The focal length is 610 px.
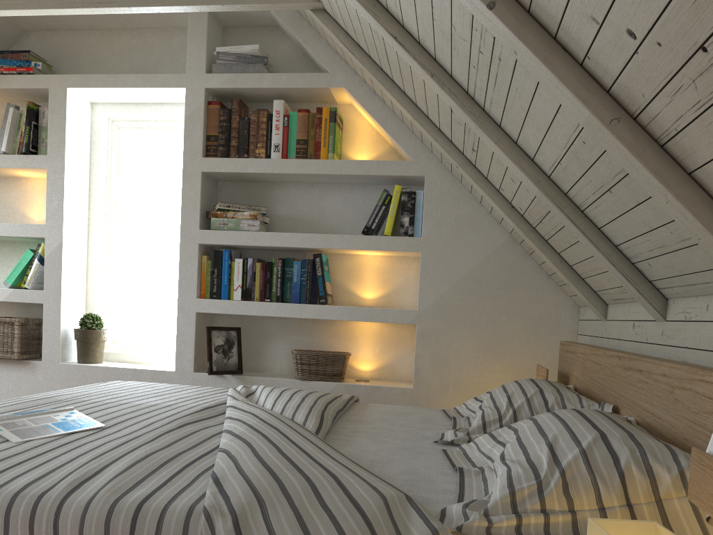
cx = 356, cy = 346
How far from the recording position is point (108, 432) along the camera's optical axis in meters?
1.41

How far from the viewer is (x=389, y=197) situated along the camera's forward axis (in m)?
2.75

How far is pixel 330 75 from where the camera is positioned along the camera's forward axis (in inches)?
108

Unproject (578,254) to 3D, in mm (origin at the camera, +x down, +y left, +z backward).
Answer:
(-292, -703, -1934)

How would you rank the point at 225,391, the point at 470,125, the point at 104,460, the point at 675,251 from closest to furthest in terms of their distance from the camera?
the point at 104,460, the point at 675,251, the point at 470,125, the point at 225,391

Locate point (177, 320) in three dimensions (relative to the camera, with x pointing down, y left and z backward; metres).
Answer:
(-0.12, 0.85, -2.90)

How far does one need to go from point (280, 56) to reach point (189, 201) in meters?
0.84

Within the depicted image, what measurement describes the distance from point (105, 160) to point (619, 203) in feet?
8.98

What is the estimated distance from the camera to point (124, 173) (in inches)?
130

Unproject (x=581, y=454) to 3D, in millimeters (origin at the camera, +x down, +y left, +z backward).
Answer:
(177, -372, -1011)

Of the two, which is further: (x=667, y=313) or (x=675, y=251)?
(x=667, y=313)

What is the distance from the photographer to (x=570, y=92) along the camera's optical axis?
995 millimetres

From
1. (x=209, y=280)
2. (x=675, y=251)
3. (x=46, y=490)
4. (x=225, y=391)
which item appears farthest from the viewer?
(x=209, y=280)

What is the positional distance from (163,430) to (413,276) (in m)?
1.74

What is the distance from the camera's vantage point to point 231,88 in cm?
282

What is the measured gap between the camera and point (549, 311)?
264 cm

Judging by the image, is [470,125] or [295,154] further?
[295,154]

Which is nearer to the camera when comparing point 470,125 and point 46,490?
point 46,490

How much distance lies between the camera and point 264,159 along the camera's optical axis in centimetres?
280

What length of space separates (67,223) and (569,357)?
2.41 metres

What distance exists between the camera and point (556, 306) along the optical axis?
8.64 feet

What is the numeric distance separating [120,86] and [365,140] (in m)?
1.18

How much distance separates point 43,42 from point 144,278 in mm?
1294
